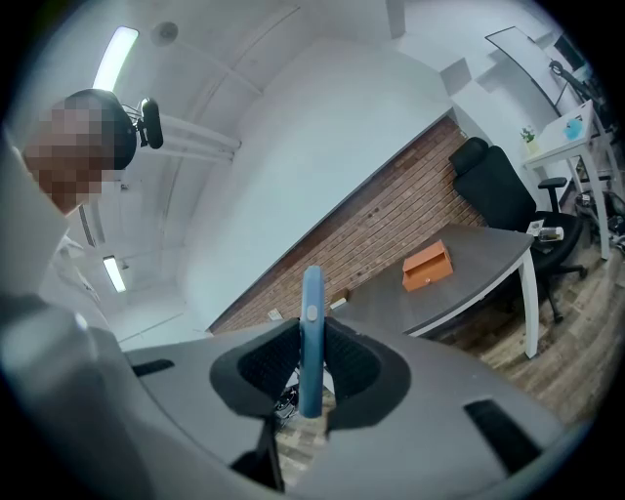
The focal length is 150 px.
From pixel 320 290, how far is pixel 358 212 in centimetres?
118.1

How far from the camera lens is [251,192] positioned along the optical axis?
1.432 meters

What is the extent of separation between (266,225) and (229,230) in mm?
612

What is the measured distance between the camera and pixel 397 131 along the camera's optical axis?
80.9 centimetres

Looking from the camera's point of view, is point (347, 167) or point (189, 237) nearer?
point (347, 167)

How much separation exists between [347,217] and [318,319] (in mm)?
1203

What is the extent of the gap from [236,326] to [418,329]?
9.436 ft

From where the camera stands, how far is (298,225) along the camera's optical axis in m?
1.275

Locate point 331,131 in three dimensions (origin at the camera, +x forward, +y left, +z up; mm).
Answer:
(1002, -156, 944)

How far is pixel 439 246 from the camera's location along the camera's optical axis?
0.609 metres

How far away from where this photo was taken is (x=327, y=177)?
1091 mm

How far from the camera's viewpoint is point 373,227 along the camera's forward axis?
3.766 ft

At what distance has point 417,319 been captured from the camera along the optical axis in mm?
434

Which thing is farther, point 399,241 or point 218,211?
point 218,211

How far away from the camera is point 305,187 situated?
1.182 m

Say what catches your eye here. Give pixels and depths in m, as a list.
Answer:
- orange box (427, 267): 0.649 m

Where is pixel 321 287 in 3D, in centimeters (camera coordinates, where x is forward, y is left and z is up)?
(10.7, -0.7, -3.0)
